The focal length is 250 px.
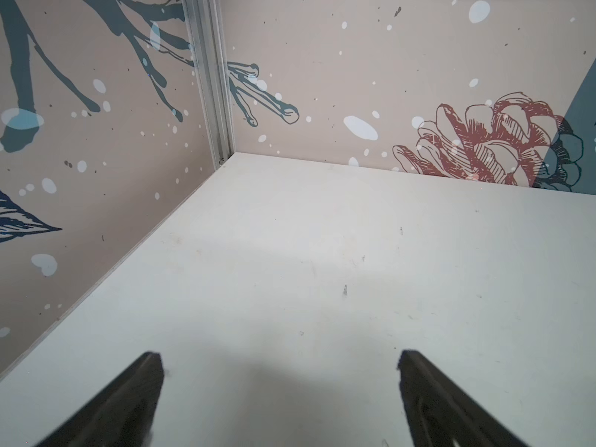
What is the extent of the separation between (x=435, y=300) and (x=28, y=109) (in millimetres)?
409

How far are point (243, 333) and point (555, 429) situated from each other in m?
0.21

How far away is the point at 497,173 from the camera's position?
0.44 m

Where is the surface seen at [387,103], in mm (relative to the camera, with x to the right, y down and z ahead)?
(146, -186, 421)

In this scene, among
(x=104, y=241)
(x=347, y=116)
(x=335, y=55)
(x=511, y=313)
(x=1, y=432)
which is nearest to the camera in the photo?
(x=1, y=432)

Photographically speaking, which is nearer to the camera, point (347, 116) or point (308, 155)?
point (347, 116)

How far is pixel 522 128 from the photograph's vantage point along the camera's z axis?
401 millimetres

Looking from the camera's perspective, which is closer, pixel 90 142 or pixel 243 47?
pixel 90 142

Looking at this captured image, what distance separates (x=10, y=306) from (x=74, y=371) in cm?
11.3

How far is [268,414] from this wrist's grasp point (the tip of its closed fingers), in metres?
0.10

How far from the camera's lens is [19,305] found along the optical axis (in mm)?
227

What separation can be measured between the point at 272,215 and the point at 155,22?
294mm

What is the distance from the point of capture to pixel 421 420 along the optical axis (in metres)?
0.09

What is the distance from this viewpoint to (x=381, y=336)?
8.31 inches

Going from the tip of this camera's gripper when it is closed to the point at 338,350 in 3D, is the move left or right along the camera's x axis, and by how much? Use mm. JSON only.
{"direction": "right", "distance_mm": 37}

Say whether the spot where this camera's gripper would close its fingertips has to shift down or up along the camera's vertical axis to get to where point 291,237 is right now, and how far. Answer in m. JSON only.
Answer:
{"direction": "up", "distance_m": 0.033}

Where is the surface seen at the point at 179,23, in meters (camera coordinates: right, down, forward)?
(-0.181, -0.285, 0.364)

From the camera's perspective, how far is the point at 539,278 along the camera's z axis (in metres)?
0.26

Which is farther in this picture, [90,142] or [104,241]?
[104,241]

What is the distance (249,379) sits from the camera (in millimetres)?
183

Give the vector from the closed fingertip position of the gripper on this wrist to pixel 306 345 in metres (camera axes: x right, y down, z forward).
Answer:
(0.013, 0.043, 0.108)

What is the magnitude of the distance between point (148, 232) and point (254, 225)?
0.18 meters

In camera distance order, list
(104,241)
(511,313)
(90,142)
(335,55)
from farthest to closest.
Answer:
(335,55) → (104,241) → (90,142) → (511,313)

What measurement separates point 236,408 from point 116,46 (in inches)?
14.84

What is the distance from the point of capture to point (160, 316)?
21.9 centimetres

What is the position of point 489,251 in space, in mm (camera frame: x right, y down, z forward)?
(207, 29, 289)

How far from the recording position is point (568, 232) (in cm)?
31.6
